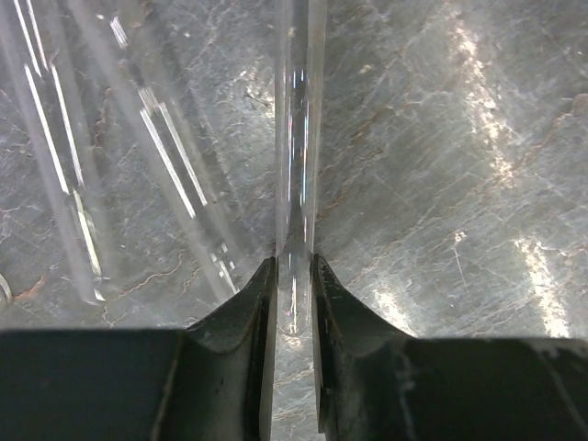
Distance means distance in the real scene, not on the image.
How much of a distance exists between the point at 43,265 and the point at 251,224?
11.2 cm

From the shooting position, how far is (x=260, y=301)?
0.098 meters

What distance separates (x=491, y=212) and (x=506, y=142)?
27mm

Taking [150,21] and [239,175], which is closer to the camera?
[150,21]

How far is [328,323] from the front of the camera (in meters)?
0.085

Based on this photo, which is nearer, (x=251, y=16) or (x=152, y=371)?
(x=152, y=371)

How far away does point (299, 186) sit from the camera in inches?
5.45

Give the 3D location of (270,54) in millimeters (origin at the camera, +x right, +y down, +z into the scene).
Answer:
(-9, -54, 116)

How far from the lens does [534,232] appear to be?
5.35 inches

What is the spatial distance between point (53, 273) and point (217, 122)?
0.121 meters

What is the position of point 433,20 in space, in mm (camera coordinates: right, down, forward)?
(40, -60, 106)

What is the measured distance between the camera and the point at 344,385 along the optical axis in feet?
0.179

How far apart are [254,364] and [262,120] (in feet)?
0.281

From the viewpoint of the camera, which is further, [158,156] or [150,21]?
[158,156]

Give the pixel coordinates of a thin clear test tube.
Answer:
[299, 138]

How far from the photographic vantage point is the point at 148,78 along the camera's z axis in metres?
0.124

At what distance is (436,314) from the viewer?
16.1 cm

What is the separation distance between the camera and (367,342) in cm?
6.9
